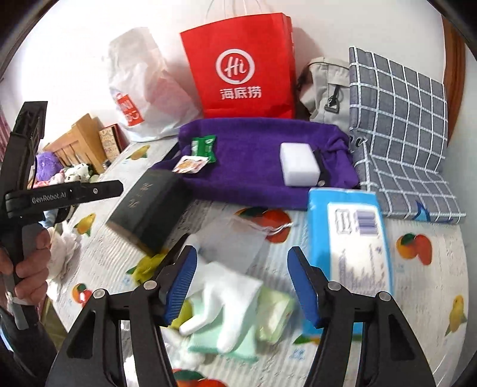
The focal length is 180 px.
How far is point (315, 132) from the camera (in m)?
0.337
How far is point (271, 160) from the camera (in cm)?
32.2
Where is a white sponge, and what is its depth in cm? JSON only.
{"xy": [299, 168], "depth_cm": 25.1}
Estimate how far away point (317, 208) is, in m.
0.182
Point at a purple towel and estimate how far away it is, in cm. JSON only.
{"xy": [256, 166], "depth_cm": 31.8}
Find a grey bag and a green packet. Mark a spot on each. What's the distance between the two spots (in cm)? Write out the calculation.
Grey bag: pixel (324, 89), depth ~ 30.6 cm
Green packet: pixel (204, 147), depth ~ 37.1 cm
Offset in the image plane ~ 28.2 cm
Depth offset = 37.1 - 30.6 = 6.5 cm
Total distance = sqrt(offset in the image plane**2 + depth offset**2) = sqrt(28.2**2 + 6.5**2) = 28.9 cm
